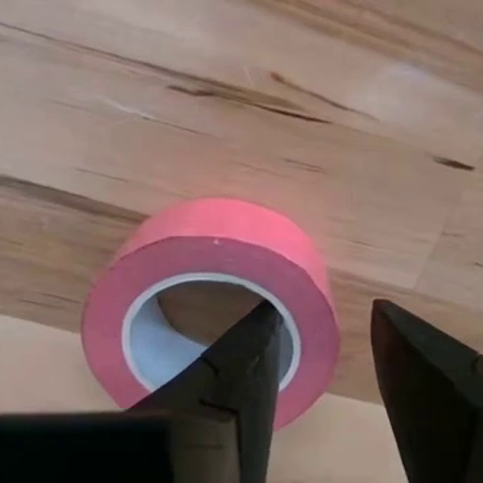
Camera view: the pink tape roll at (218, 239) left or right of the gripper?
Relative to the end effector, the pink tape roll at (218, 239) falls on the left.
